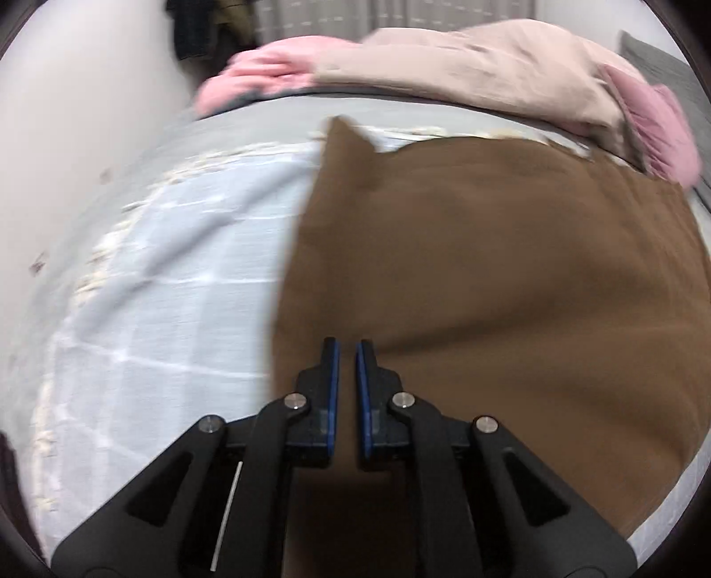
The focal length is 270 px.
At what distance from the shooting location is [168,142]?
39.5 cm

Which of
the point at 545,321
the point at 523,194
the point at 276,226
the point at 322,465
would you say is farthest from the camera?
the point at 276,226

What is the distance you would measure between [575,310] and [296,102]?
561 millimetres

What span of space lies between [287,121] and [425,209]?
13.54 inches

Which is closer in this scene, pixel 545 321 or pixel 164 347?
pixel 545 321

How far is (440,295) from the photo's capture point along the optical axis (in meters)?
0.126

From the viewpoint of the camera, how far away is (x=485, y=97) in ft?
1.265

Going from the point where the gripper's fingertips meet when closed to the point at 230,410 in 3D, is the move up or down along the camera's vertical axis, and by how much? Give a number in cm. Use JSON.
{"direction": "down", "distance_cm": 3.3}

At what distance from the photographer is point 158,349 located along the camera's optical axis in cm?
14.6

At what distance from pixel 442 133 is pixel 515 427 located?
356 millimetres

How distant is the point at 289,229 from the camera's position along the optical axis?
20.5 cm

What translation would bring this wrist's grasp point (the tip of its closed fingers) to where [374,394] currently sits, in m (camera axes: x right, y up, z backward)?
(0.009, 0.001, 0.051)

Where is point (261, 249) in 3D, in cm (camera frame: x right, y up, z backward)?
(-6.3, 2.6, -19.3)

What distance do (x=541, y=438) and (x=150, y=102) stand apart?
161.6 centimetres

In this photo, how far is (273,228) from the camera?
0.676ft

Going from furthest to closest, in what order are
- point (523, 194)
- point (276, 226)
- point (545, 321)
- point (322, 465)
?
point (276, 226) → point (523, 194) → point (545, 321) → point (322, 465)

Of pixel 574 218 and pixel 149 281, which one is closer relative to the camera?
pixel 574 218

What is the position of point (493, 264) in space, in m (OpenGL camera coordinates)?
(0.076, 0.011, -0.127)

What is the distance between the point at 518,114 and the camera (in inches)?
15.22

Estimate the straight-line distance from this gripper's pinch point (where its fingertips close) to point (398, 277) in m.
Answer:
0.047

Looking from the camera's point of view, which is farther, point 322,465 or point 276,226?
point 276,226

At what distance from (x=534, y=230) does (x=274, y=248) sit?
0.576ft

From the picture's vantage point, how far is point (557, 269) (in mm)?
119

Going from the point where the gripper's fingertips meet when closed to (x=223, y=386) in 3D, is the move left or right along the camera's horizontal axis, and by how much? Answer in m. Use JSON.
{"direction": "left", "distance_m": 0.069}

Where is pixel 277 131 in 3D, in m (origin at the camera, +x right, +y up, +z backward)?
(-0.104, 0.226, -0.349)

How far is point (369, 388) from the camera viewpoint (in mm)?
82

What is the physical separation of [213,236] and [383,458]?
0.206 metres
